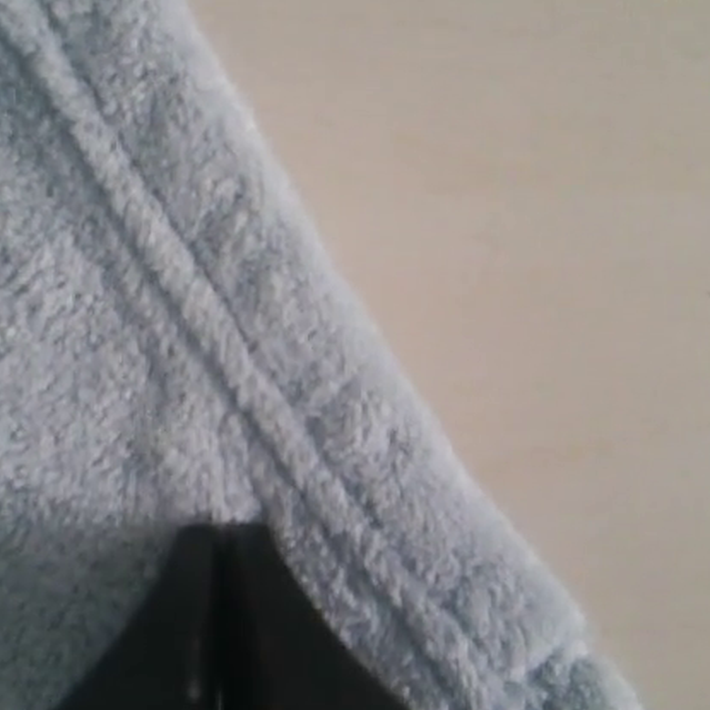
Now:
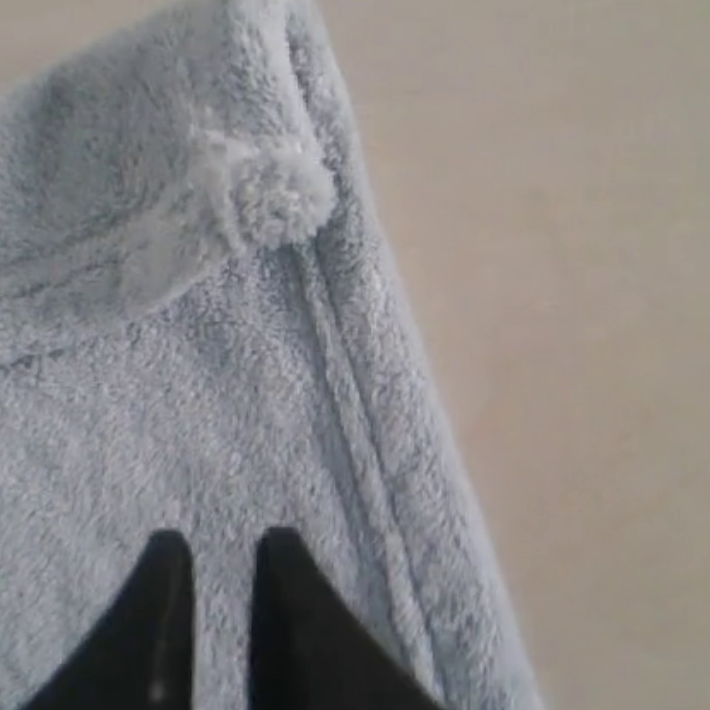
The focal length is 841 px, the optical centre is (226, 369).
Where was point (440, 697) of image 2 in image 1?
on the gripper
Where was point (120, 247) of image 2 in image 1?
out of view
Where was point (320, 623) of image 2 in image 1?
on the gripper
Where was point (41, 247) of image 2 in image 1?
out of view
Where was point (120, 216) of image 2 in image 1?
out of view
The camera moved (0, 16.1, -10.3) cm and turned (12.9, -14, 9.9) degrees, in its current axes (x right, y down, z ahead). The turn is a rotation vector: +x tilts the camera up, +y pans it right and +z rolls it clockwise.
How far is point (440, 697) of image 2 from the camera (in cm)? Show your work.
Same point in image 1: it moves with the camera, so can't triangulate
Depth by eye ~ 7.7 cm
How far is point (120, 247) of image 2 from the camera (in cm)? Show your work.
Same point in image 1: out of view, so can't triangulate
Depth by eye ~ 21.5 cm
